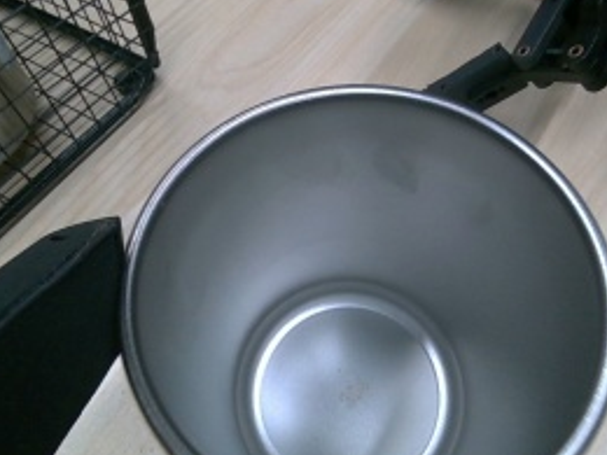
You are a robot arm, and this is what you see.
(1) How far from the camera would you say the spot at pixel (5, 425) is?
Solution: 64 mm
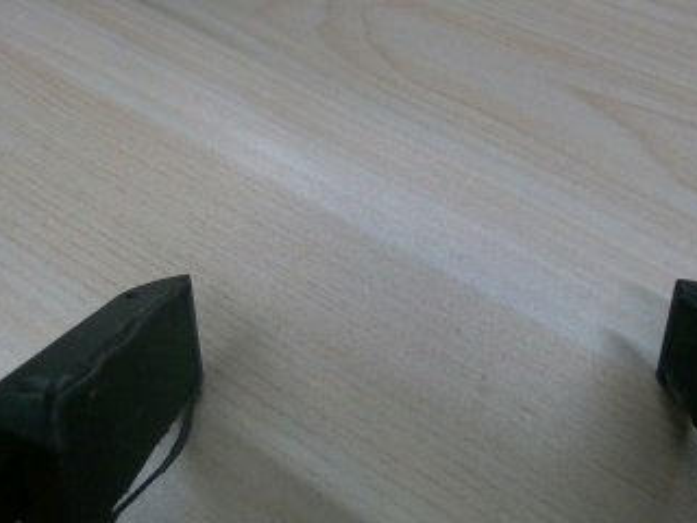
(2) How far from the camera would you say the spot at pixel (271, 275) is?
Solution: 110 mm
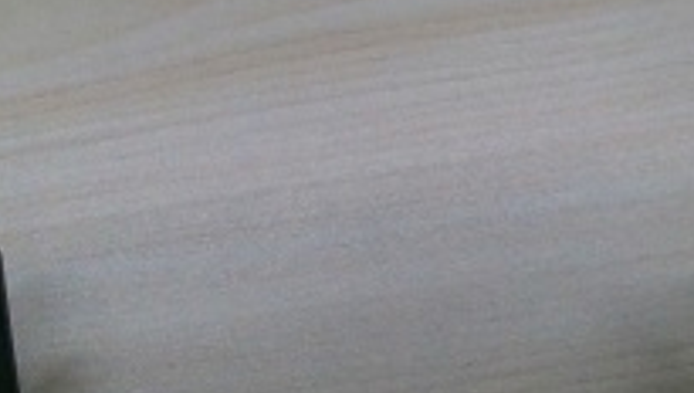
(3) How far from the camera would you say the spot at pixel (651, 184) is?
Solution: 119 mm
